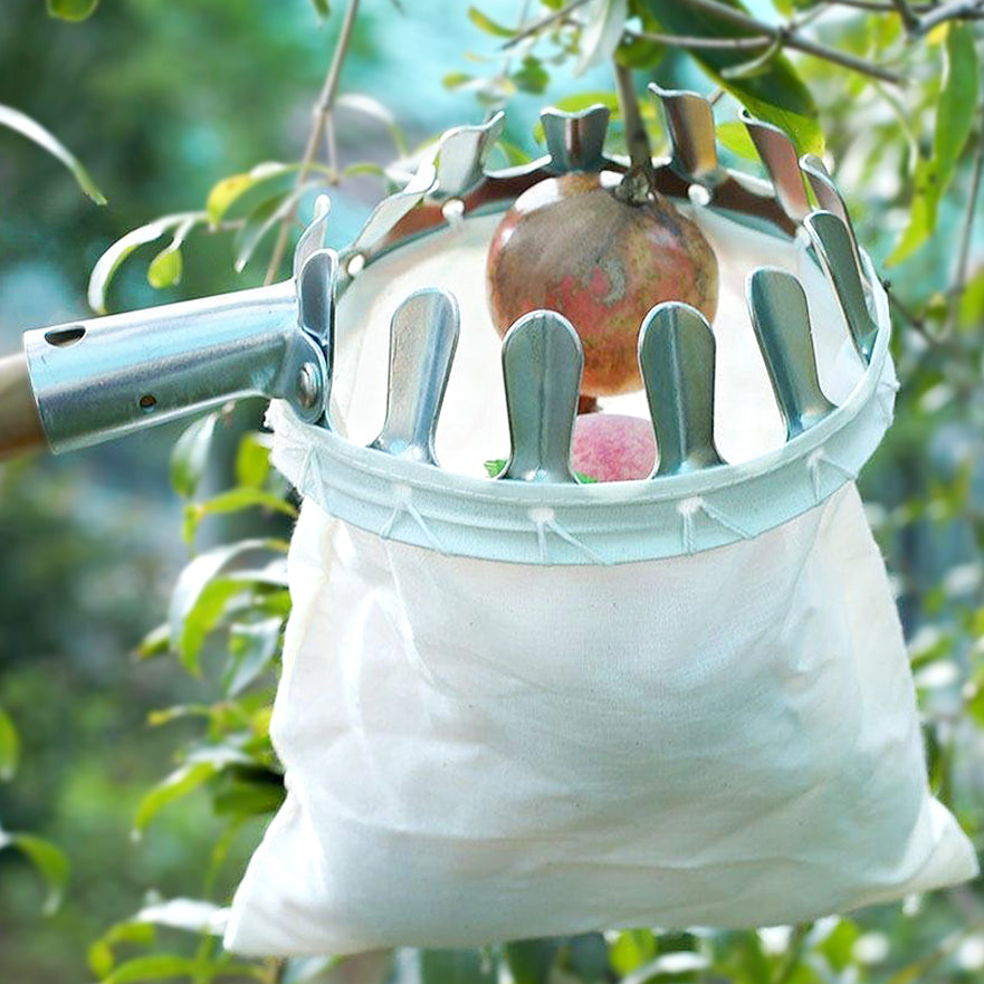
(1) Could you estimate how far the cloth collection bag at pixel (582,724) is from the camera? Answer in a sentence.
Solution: The cloth collection bag at pixel (582,724) lies at roughly 75 centimeters from the camera.
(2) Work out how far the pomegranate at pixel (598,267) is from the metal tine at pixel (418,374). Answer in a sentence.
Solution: distance from the pomegranate at pixel (598,267) to the metal tine at pixel (418,374) is roughly 12 centimeters
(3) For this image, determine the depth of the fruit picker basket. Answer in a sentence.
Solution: The camera is separated from the fruit picker basket by 74 centimeters.
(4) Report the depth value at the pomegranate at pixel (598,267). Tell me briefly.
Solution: The depth of the pomegranate at pixel (598,267) is 83 centimeters.
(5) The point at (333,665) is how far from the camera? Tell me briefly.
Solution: The point at (333,665) is at a depth of 80 centimeters.
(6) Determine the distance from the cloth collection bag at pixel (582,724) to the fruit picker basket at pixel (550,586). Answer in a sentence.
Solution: From the cloth collection bag at pixel (582,724) to the fruit picker basket at pixel (550,586) it is 4 centimeters.
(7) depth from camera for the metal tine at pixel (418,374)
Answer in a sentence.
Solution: Along the camera's viewing axis, the metal tine at pixel (418,374) is 72 centimeters out.
